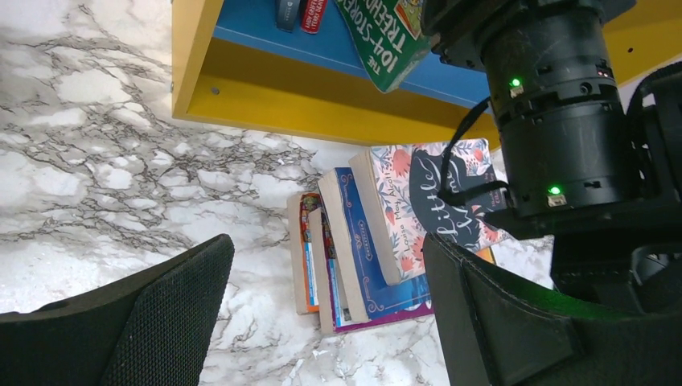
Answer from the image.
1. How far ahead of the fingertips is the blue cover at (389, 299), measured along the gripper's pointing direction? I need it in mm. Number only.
54
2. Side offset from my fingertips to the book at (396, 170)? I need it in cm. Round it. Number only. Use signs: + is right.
6
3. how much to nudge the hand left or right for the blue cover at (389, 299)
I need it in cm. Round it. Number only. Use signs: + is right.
5
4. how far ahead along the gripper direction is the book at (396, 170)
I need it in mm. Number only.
156
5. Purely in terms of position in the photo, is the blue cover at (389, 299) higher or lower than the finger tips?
lower
